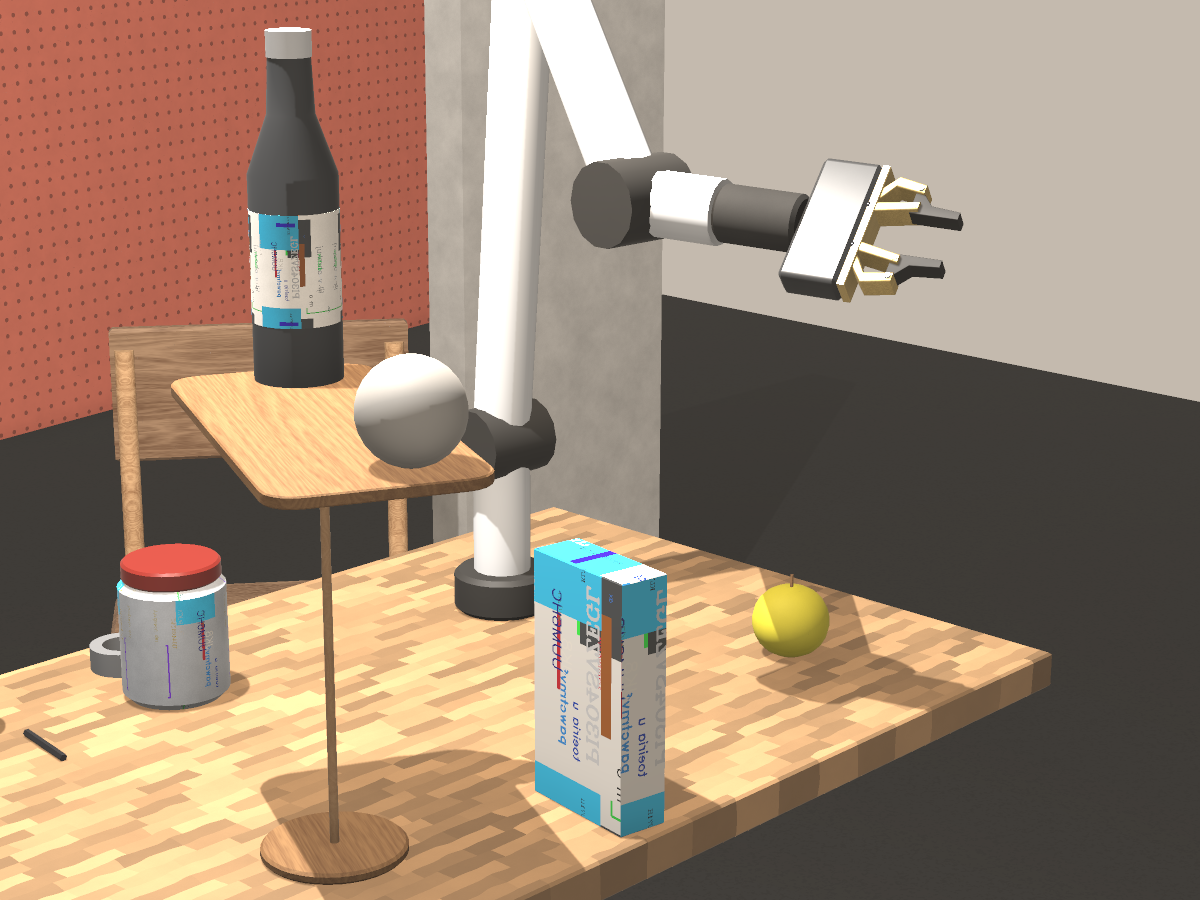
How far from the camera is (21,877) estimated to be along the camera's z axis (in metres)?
1.498

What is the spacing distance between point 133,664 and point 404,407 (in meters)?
0.537

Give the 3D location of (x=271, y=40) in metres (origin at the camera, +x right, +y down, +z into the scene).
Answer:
(-0.211, -0.263, 1.493)

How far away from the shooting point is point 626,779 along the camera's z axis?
5.079 ft

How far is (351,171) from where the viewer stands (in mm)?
6735

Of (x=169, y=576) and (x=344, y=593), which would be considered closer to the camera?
(x=169, y=576)

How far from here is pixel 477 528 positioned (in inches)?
77.26

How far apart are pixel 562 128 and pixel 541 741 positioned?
2242 mm

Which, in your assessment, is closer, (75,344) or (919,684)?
(919,684)

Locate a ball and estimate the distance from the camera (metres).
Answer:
(411, 411), 1.320 metres

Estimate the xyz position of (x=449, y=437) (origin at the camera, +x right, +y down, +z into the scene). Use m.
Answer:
(-0.086, -0.007, 1.335)

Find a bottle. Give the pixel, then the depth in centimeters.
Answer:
(294, 228), 150.8 centimeters

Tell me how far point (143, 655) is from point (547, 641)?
352 millimetres

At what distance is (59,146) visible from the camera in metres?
5.843

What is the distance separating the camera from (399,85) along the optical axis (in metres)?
6.841

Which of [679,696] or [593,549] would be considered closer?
[593,549]

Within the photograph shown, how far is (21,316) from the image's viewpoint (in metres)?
5.835

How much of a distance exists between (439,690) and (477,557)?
18.8cm

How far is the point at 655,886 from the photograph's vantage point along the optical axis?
3492 mm
